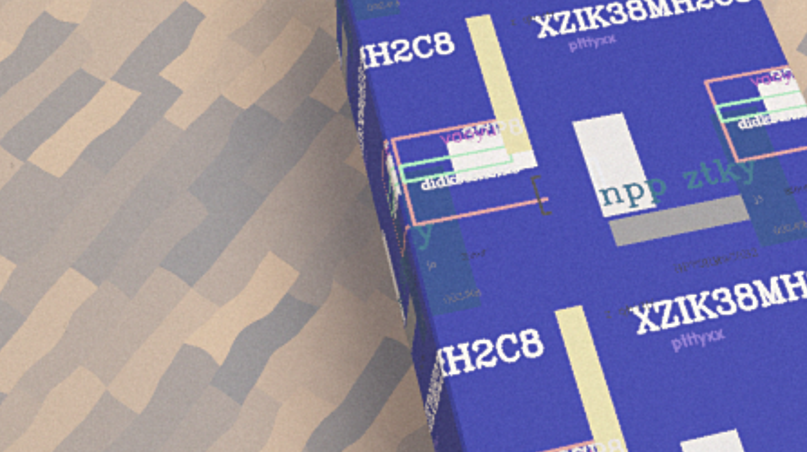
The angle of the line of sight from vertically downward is 24 deg.
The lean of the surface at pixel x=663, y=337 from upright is 90 deg.
